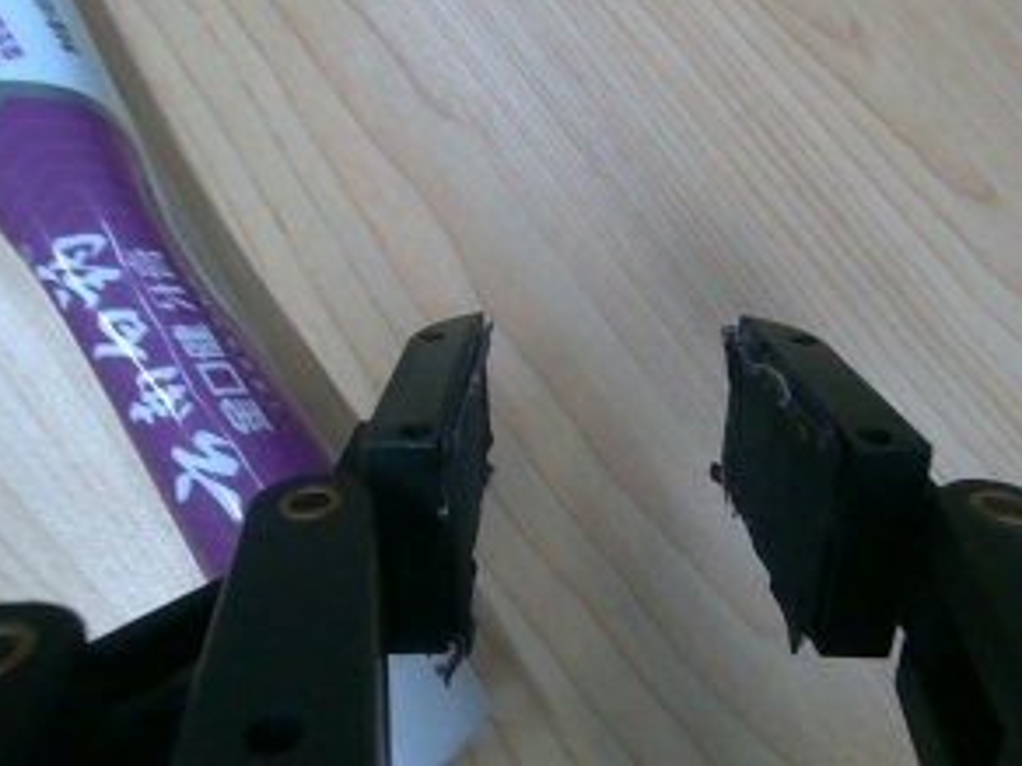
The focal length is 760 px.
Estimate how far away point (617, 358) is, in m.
0.16
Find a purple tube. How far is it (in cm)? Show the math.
Position in the image: (47, 162)
Edges: (81, 347), (194, 277)
Apparent size = √((194 − 81)² + (347 − 277)²) = 133 px
True size ≈ 2.0 cm
Distance = focal length × true size / apparent size = 760 × 2.0 / 133 = 11.4 cm
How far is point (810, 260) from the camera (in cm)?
17.1
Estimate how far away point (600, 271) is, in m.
0.16
